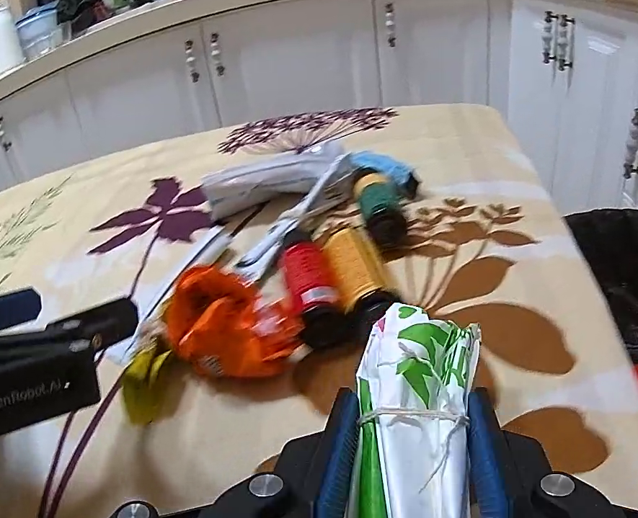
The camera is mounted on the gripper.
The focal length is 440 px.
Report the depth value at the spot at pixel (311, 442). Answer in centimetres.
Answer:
9.4 cm
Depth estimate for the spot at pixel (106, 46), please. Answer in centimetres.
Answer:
100.7 cm
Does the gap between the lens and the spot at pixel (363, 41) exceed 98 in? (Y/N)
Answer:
N
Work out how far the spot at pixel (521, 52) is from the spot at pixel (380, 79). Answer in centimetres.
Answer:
37.0 cm
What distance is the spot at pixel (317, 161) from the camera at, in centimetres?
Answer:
29.1 cm
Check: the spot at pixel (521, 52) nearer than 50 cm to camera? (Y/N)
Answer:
N
